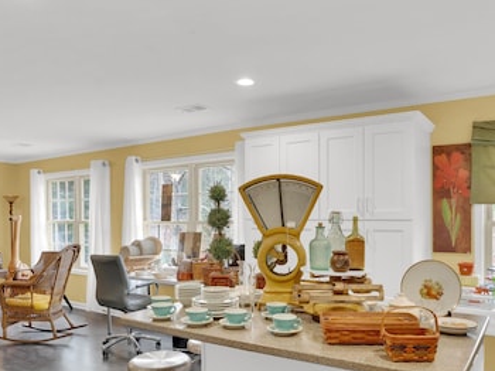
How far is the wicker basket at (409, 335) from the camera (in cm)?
145.7
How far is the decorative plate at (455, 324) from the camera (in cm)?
179.1
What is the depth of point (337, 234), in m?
2.131
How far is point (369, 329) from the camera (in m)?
1.678
